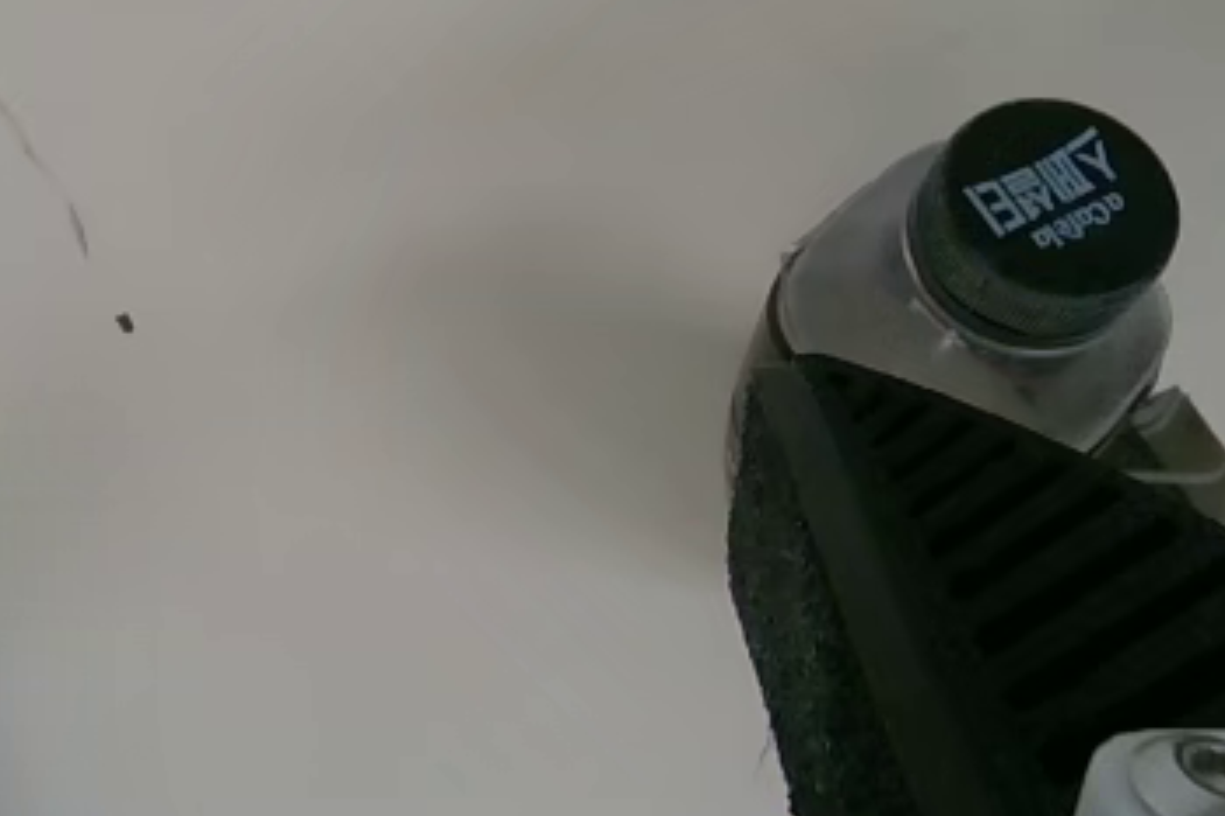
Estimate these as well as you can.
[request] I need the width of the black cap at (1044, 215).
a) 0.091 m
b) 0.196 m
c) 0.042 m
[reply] c
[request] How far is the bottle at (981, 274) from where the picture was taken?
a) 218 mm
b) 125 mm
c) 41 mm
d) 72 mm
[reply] a
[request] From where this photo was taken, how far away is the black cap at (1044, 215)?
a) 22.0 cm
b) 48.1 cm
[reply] a
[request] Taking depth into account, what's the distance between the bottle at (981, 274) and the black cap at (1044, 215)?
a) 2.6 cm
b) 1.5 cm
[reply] b
